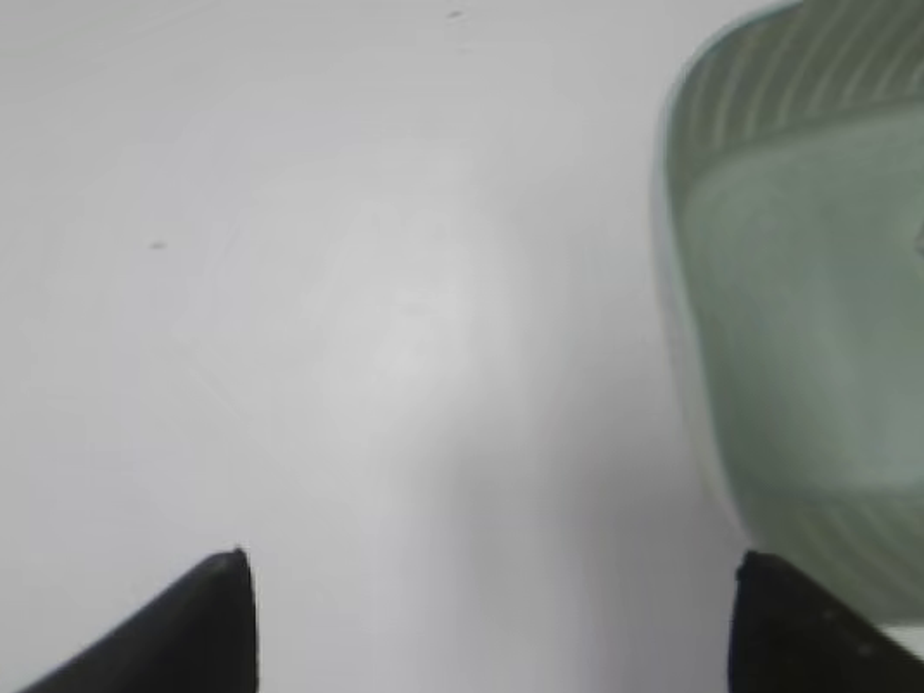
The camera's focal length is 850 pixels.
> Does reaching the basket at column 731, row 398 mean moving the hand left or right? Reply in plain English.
The lateral correction needed for the basket at column 731, row 398 is to the right.
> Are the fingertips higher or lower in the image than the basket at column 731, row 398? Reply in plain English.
The fingertips are lower in the image.
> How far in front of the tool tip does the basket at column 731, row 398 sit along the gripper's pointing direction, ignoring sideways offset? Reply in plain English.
The forward distance from the fingertips along the gripper's axis to the basket at column 731, row 398 is 16.2 cm.
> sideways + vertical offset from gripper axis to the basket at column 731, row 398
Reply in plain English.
To center the basket at column 731, row 398 on the tool axis, the gripper moves 8.3 cm to the right and 3.2 cm down.
